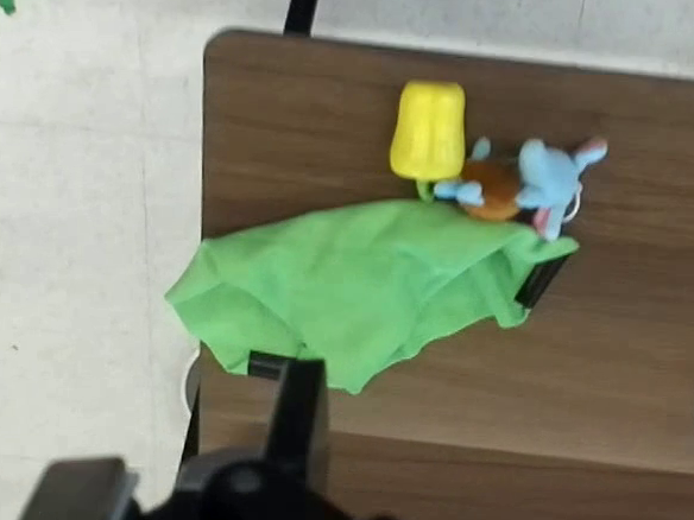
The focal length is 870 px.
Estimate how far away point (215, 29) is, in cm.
120.2
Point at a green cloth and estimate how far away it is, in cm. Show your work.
Location: (338, 285)
Opposite edges: (197, 337), (572, 241)
Size in the image = sqrt((572 - 197)**2 + (337 - 241)**2) = 387 px
Actual size ~ 26.7 cm
Depth = focal length * actual size / size in the image = 870 * 26.7 / 387 = 60.0 cm
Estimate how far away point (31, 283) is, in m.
1.395
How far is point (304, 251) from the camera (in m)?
0.560
